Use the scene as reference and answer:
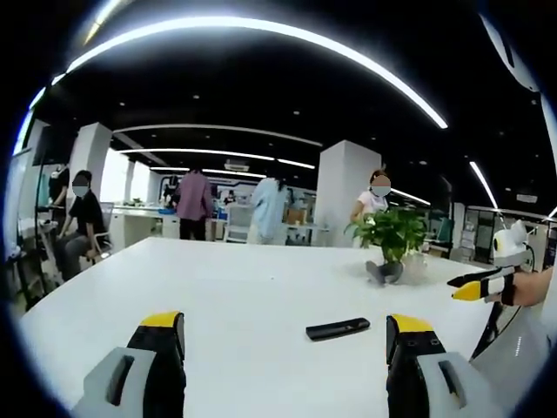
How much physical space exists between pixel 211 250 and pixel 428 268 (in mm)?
1237

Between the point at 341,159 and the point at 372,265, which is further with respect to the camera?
the point at 341,159

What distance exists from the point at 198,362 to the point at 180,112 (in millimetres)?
2922

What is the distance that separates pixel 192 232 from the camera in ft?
6.757

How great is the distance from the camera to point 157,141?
110.01 inches

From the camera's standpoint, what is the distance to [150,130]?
91.88 inches

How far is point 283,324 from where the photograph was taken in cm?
35.7

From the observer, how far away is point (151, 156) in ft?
11.122

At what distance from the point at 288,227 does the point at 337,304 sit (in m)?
2.139

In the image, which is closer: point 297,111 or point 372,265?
point 372,265

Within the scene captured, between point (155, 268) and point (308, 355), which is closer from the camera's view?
point (308, 355)

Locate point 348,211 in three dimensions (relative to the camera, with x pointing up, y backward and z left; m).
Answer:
(0.192, -2.643, -0.894)

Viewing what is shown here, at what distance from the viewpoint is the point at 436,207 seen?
3150 mm

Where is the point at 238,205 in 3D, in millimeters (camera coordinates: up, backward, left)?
(227, -2241, 630)

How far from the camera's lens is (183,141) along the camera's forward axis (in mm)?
2976

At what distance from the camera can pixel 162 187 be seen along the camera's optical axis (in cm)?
370.0

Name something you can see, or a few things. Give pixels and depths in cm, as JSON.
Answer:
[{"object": "slim black remote control", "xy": [338, 328], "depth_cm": 32.9}, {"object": "white table", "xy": [244, 279], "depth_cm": 57.7}]

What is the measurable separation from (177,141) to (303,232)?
3.030 meters
